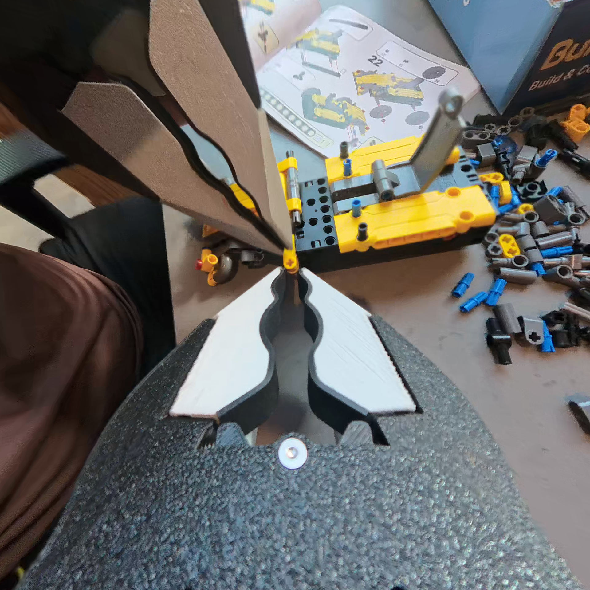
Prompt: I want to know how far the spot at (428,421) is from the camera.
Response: 0.06 meters

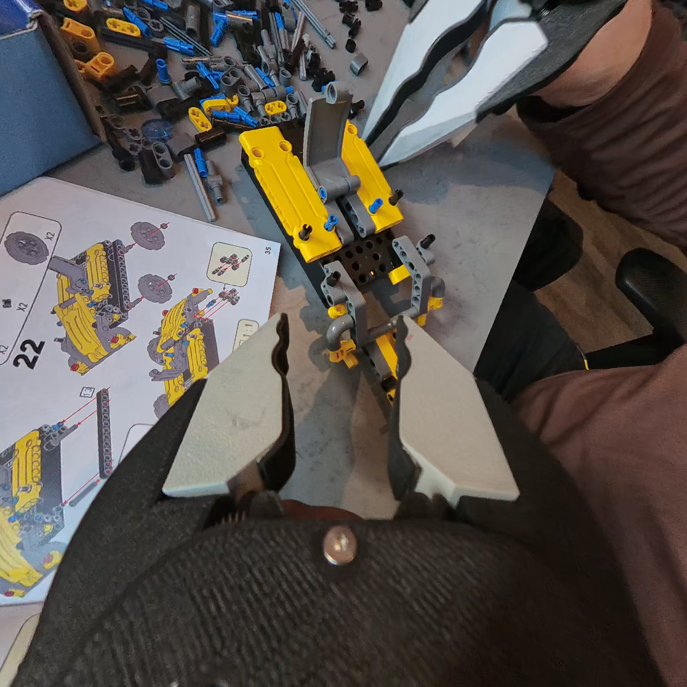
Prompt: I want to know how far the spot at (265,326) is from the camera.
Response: 0.12 meters

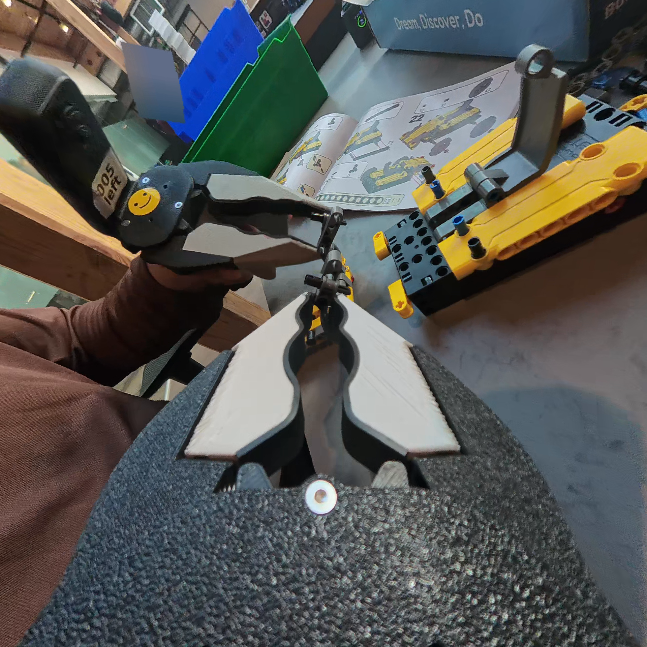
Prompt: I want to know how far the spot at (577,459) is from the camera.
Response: 0.09 meters

